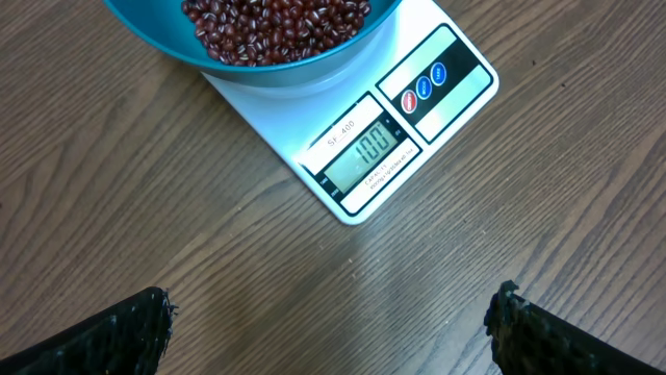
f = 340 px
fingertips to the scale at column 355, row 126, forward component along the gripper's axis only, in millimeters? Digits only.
151
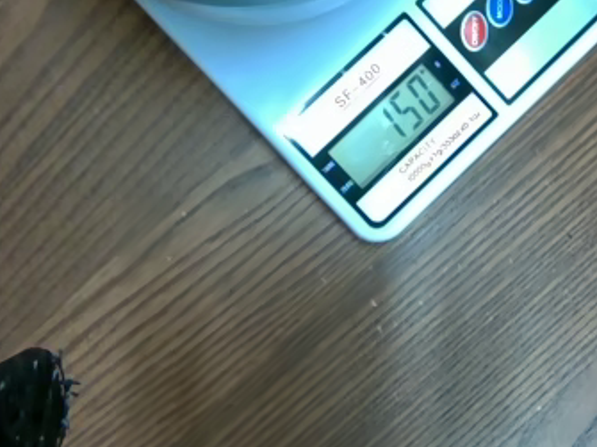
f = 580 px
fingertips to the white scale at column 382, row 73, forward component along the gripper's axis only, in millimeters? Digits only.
152
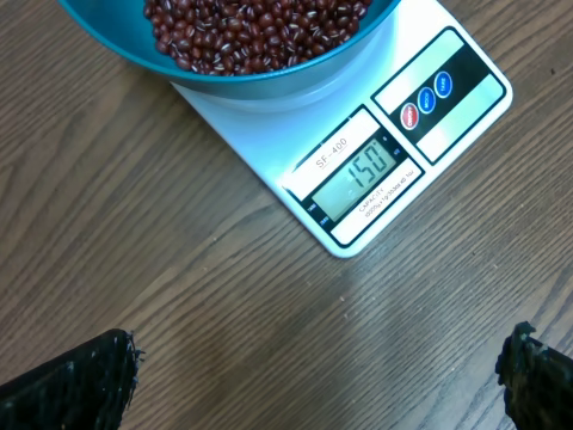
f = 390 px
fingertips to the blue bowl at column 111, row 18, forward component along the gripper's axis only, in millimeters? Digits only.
131
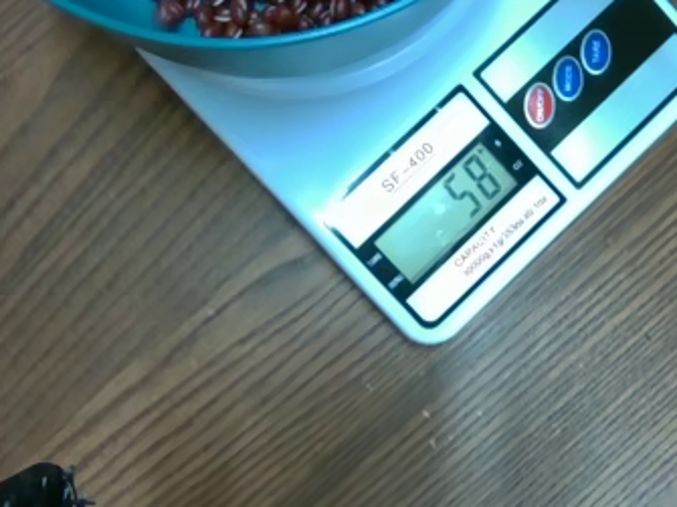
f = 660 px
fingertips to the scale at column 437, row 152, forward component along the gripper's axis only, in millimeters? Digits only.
152
